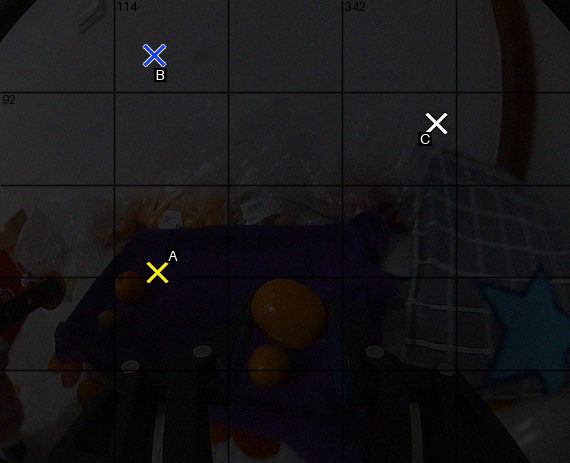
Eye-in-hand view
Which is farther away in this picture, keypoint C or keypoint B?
keypoint B

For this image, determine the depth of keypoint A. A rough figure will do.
30cm

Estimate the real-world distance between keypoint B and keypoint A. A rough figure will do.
38cm

